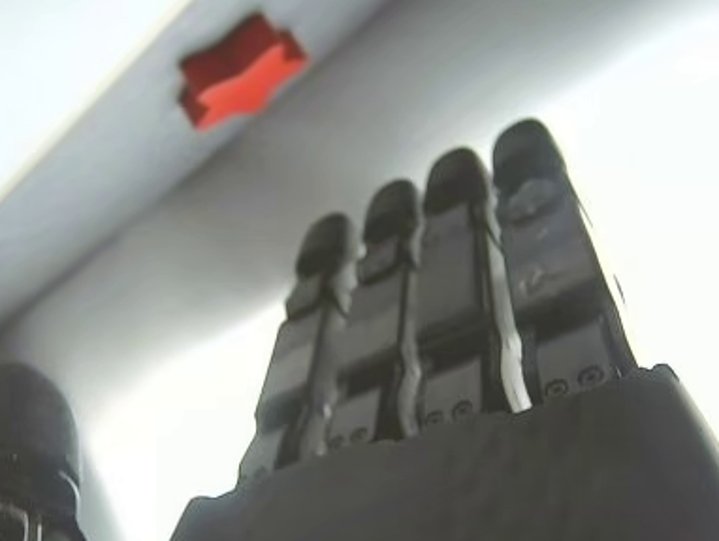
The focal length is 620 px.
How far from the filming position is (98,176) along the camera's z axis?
0.966 ft

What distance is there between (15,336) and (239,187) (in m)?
0.228

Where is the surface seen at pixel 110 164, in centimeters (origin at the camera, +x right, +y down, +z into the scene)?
(-11.6, -4.9, 28.9)

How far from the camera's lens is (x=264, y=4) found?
9.79 inches

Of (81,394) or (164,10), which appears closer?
(164,10)

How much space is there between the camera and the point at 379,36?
1.079 ft

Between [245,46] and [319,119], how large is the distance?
0.318 feet

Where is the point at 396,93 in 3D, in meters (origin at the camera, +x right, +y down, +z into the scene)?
(0.018, -0.089, 0.332)

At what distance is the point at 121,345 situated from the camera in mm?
423

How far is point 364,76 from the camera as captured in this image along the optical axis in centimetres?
33.5

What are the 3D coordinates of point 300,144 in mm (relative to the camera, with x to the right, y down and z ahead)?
(-33, -69, 353)

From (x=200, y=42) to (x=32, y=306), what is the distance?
28.4 cm

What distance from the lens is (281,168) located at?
36.0 centimetres

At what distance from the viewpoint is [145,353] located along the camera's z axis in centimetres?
41.8

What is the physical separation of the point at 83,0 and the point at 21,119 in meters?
0.054

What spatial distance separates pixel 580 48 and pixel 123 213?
0.259 meters

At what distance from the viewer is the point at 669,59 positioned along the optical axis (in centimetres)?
30.0

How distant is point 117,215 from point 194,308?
0.074 metres

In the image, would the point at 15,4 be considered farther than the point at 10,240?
No

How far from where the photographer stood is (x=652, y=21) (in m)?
0.299

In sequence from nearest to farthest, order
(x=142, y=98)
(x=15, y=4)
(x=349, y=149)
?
(x=15, y=4), (x=142, y=98), (x=349, y=149)

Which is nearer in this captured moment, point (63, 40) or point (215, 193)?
point (63, 40)

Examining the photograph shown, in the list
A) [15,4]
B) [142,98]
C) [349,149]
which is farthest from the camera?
[349,149]
